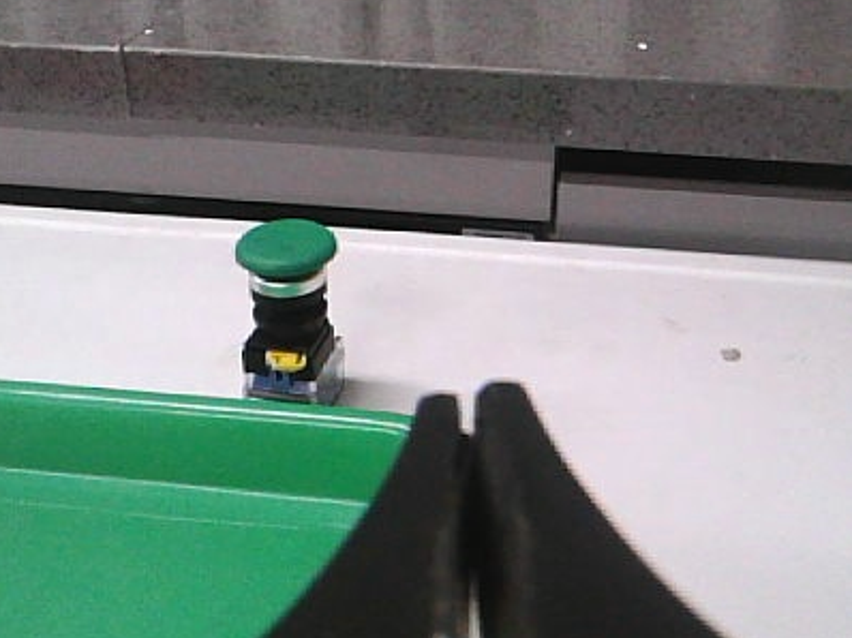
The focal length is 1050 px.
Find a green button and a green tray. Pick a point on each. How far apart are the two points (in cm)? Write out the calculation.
Green button: pixel (281, 249), depth ≈ 39.1 cm
Green tray: pixel (9, 549), depth ≈ 35.6 cm
Offset in the image plane ≈ 12.9 cm
Depth offset = 39.1 − 35.6 = 3.5 cm
Straight-line distance = √(offset in the image plane² + depth offset²) = √(12.9² + 3.5²) = 13.4 cm
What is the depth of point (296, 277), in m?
0.388
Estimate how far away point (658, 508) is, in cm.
38.0
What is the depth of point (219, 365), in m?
0.457
